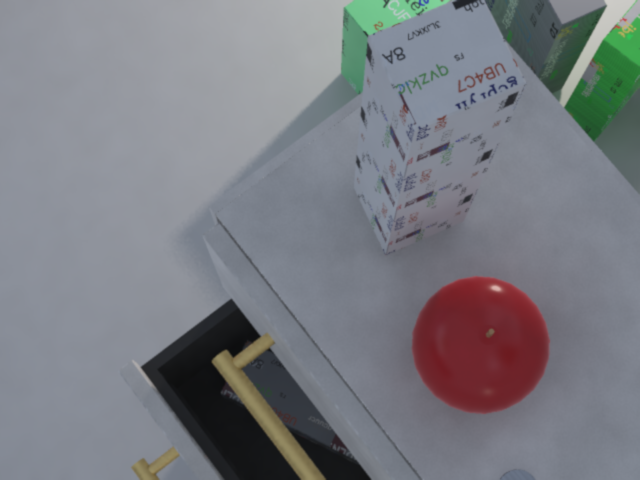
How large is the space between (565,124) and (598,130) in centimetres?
46.6

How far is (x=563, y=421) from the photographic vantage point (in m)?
0.625

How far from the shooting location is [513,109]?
47.5 cm

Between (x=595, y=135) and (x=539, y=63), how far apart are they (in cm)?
10.5

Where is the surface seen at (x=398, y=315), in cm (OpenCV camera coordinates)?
(4.1, 3.9, 63.8)

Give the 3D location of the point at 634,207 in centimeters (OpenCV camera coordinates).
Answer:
(16.6, -1.7, 65.1)

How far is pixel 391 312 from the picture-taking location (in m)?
0.638

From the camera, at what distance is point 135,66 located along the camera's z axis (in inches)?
45.93

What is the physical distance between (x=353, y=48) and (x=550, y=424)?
1.721 ft

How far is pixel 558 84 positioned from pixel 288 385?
16.72 inches

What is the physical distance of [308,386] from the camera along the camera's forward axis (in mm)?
712

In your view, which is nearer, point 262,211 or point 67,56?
point 262,211

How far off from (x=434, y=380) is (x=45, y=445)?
0.591 meters

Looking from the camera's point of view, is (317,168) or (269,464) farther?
(269,464)

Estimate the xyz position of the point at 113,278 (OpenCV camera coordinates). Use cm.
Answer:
(-18.7, 3.5, 112.0)

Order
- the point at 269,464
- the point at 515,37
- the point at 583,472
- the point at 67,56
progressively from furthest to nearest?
the point at 67,56 > the point at 515,37 > the point at 269,464 > the point at 583,472

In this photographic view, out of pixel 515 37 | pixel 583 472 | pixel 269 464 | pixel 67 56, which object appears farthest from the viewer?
pixel 67 56

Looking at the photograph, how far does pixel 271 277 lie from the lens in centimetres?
64.2

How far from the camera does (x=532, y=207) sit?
2.135ft

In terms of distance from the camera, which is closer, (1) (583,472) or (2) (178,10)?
(1) (583,472)

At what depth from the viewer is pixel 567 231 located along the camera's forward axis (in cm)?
64.8

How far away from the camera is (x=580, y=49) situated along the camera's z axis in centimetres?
106.1

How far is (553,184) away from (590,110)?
1.501 ft
